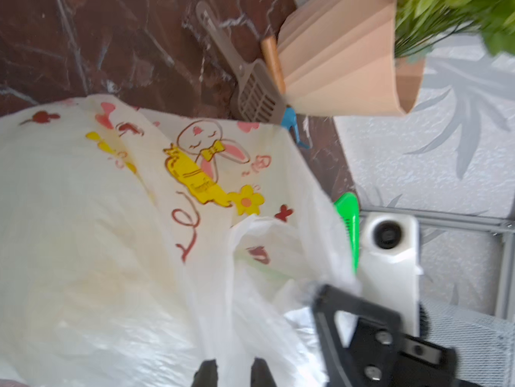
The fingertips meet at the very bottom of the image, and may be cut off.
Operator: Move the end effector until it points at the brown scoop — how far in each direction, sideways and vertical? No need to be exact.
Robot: Right by 4 cm, up by 7 cm
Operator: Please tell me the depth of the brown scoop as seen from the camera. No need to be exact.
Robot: 41 cm
